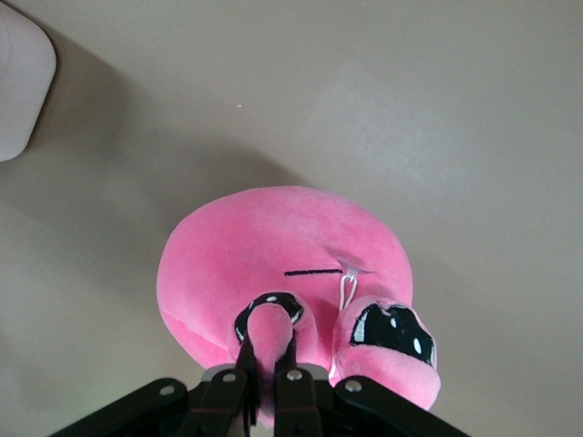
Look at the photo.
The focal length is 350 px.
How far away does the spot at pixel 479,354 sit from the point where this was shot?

That's 54.5 centimeters.

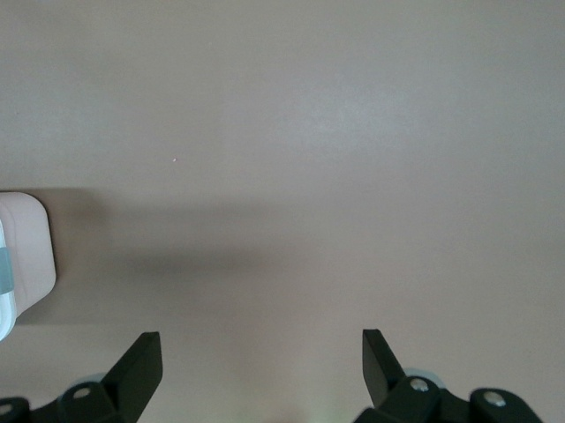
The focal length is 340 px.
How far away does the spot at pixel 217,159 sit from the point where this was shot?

That's 59.0 centimeters.

